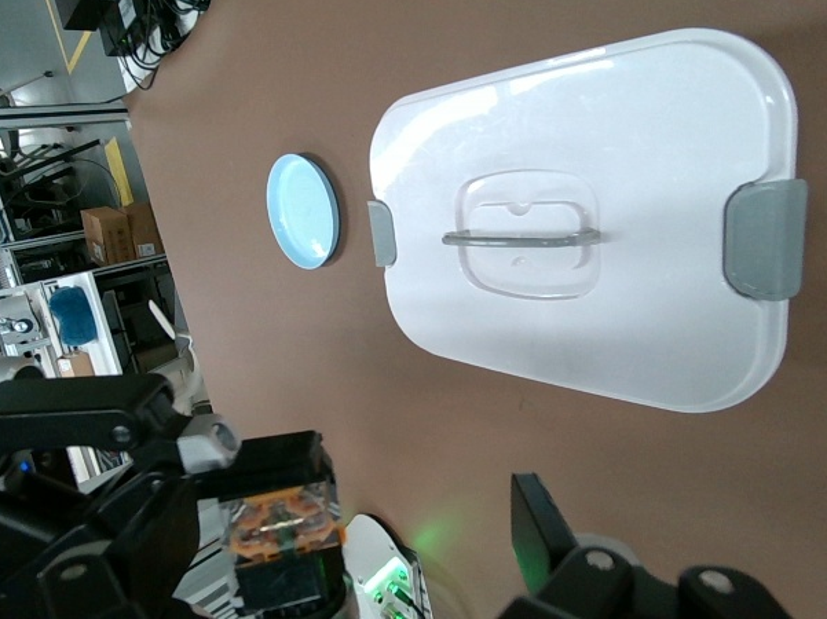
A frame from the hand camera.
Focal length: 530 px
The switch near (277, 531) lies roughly 0.029 meters from the fingertips.
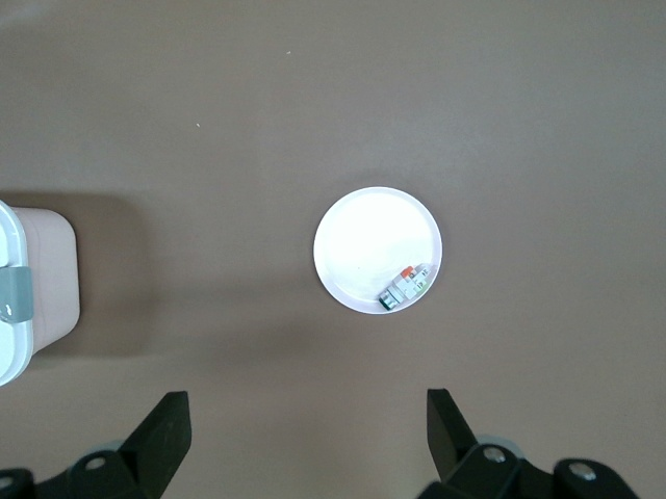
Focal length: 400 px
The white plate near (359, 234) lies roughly 0.438 meters from the fingertips.
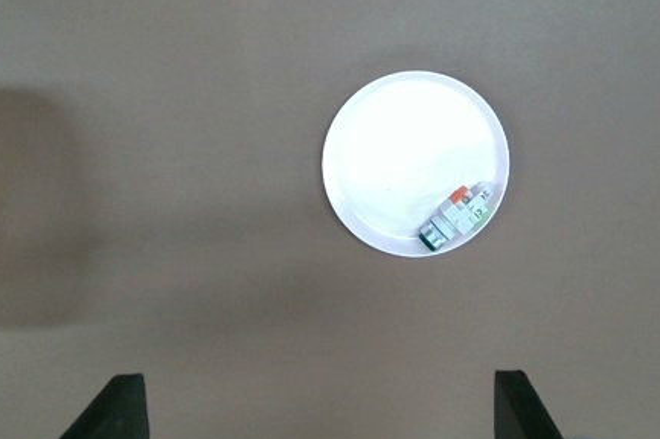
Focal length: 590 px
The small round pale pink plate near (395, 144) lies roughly 0.440 meters from the fingertips.
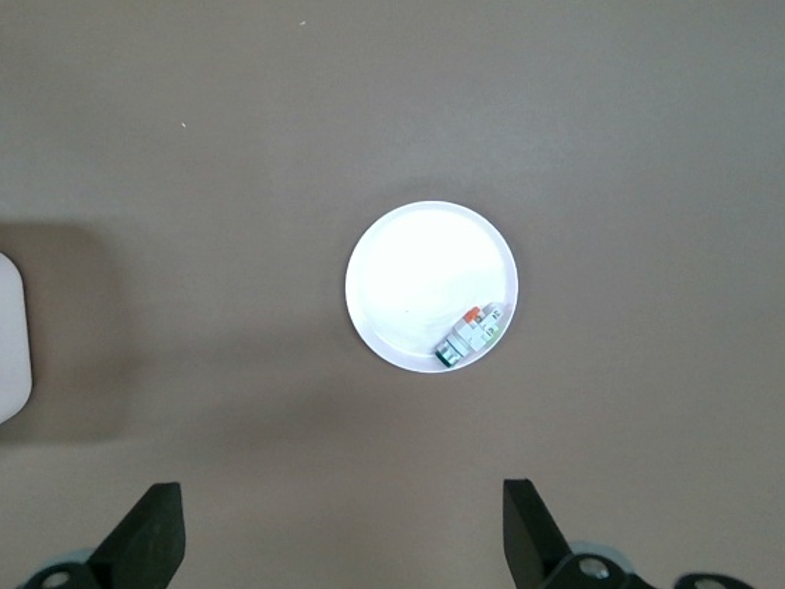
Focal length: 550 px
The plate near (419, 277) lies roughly 0.440 meters from the fingertips.
